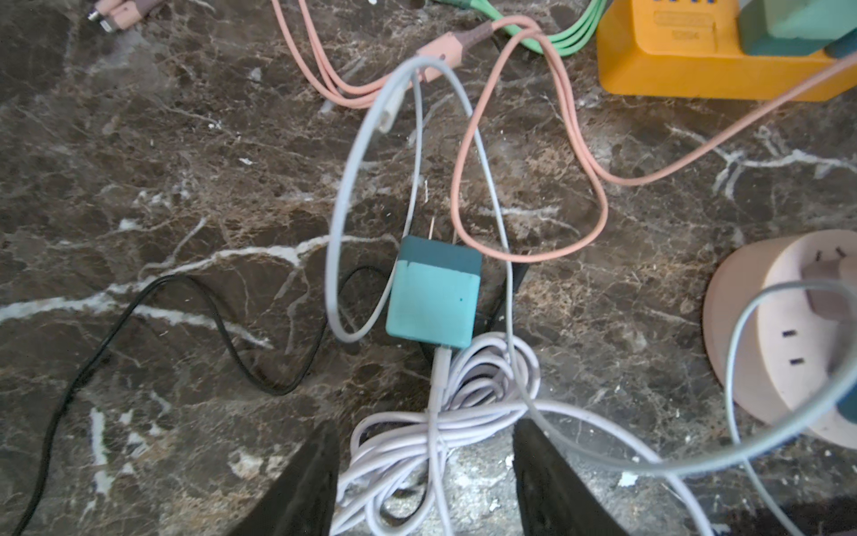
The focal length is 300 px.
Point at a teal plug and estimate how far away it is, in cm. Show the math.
Position in the image: (433, 293)
Edges: (425, 342), (444, 242)
Size in the image = sqrt((444 - 425)^2 + (342 - 242)^2) = 102 px
Actual size ≈ 4.5 cm
Distance = focal length * actual size / size in the image = 300 * 4.5 / 102 = 13.2 cm
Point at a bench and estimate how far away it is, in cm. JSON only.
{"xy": [139, 186], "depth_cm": 16.5}
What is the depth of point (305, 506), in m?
0.069
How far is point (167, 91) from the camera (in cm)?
17.2
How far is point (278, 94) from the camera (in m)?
0.175
